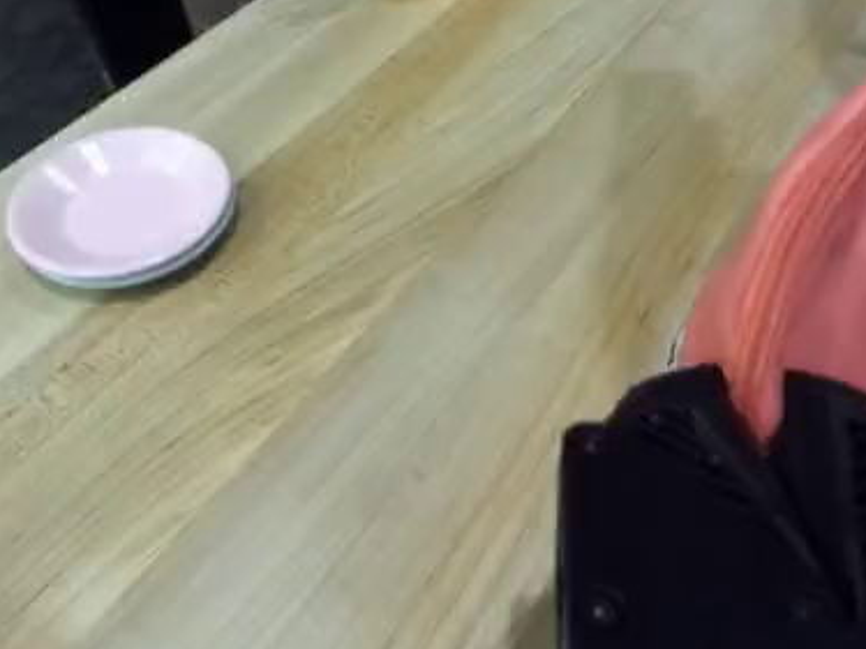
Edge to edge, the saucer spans 8.2 cm.
